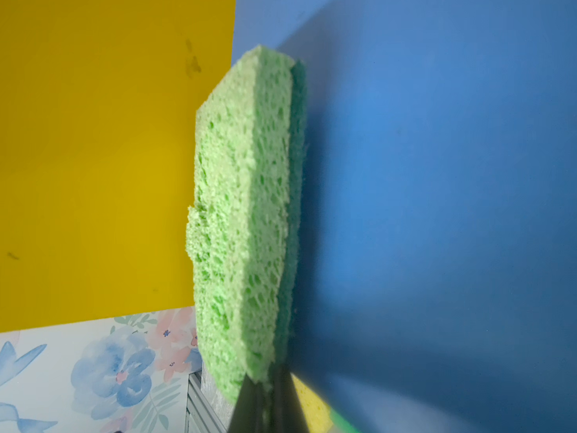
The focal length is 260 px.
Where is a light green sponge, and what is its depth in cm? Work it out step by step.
Pixel: (244, 214)
Edges: (232, 401), (254, 48)
Apparent size = √((254 − 232)² + (401 − 48)²) = 354 px
Actual size ≈ 10.9 cm
Depth = focal length × actual size / apparent size = 260 × 10.9 / 354 = 8.0 cm
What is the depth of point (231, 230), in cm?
9.3
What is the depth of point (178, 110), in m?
0.137
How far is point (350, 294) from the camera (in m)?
0.079
